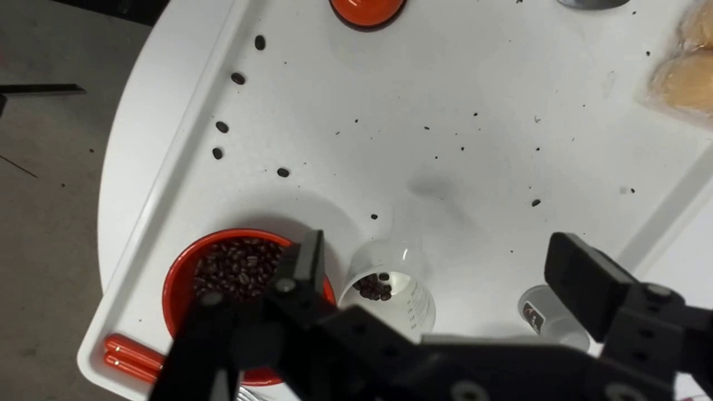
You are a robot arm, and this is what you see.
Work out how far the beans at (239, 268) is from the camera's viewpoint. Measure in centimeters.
39.5 centimeters
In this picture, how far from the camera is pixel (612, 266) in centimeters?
12.9 centimeters
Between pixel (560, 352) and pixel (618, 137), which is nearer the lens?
pixel (560, 352)
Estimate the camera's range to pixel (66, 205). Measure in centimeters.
130.9 centimeters
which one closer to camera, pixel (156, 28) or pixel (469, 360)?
pixel (469, 360)
